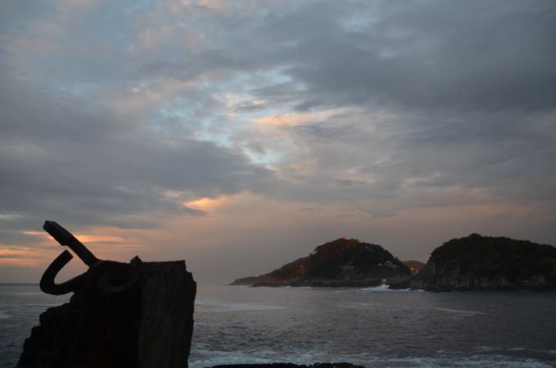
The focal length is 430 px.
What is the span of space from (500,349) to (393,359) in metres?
9.25

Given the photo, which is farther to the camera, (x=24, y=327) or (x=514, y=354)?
(x=24, y=327)

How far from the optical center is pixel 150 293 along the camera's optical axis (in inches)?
156

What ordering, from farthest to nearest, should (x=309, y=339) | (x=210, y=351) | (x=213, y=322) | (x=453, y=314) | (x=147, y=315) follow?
(x=453, y=314) → (x=213, y=322) → (x=309, y=339) → (x=210, y=351) → (x=147, y=315)

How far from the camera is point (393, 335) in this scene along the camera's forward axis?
119 ft

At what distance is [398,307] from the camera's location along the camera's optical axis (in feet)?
241

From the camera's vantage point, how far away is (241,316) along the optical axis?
57322mm

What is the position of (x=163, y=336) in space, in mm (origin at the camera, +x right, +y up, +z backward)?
(-1091, -1462, -4074)

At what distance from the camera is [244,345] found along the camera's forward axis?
30068 millimetres

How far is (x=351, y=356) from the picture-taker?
2609cm

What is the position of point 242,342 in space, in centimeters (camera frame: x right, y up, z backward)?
(-265, -1188, -3182)

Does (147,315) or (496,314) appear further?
(496,314)

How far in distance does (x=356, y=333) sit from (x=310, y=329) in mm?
5352

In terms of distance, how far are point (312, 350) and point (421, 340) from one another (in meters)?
9.63

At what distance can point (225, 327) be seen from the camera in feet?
139

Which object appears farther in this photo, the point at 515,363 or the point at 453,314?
the point at 453,314

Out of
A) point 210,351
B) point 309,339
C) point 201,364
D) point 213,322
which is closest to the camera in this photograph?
point 201,364

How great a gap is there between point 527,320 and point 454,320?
786cm

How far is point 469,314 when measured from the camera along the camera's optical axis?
58325 millimetres

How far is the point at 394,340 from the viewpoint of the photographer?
33112 millimetres

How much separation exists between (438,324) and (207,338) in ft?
82.5

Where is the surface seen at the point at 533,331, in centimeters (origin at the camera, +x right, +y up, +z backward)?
(2346, -1355, -3895)

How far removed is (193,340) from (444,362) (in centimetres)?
1796
